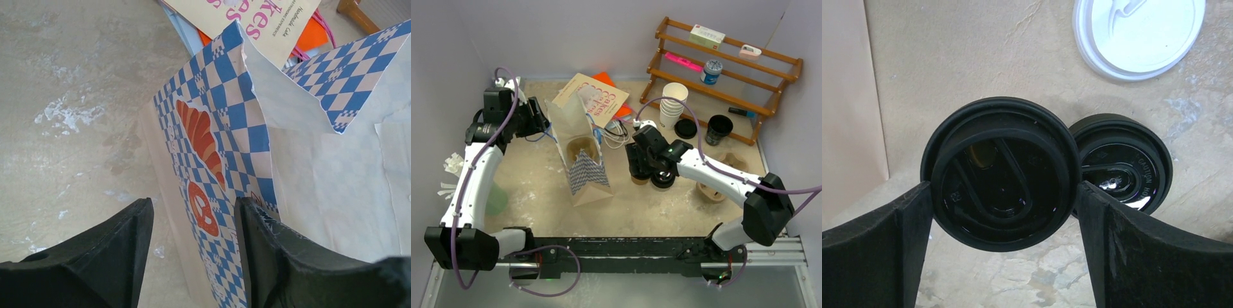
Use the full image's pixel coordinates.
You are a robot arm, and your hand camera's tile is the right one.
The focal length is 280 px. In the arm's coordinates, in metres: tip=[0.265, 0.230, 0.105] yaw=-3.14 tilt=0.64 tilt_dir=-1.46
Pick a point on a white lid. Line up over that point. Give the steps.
White lid: pixel (1138, 32)
Spot straight below the gripper: (1005, 187)
Offset right in the picture ≈ 0.088 m
Offset up in the picture ≈ 0.089 m
Picture right, in the arm's axes = (cos(yaw), sin(yaw)) = (cos(-3.14), sin(-3.14)) = (-1.000, -0.002)
Picture up, in the arm's axes = (-sin(yaw), cos(yaw)) = (0.002, -1.000)
Move = offset right * picture right + offset up * picture up = 0.088 * (-1.000, -0.002) + 0.089 * (0.002, -1.000) = (-0.088, -0.089) m
New position = tip + move = (0.265, 0.230) + (-0.088, -0.089) = (0.177, 0.141) m
Distance to move = sqrt((-0.088)^2 + (-0.089)^2) = 0.125 m
Lined up before the move (within 0.02 m)? 0.125 >= 0.02, so no
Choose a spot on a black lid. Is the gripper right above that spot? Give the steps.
Black lid: pixel (1000, 173)
Spot straight below the gripper: (1005, 187)
Offset right in the picture ≈ -0.002 m
Offset up in the picture ≈ 0.008 m
Picture right, in the arm's axes = (cos(yaw), sin(yaw)) = (cos(-3.14), sin(-3.14)) = (-1.000, -0.002)
Picture up, in the arm's axes = (-sin(yaw), cos(yaw)) = (0.002, -1.000)
Move = offset right * picture right + offset up * picture up = -0.002 * (-1.000, -0.002) + 0.008 * (0.002, -1.000) = (0.002, -0.008) m
New position = tip + move = (0.265, 0.230) + (0.002, -0.008) = (0.267, 0.222) m
Distance to move = sqrt(0.002^2 + (-0.008)^2) = 0.008 m
Lined up (within 0.02 m)? 0.008 < 0.02, so yes
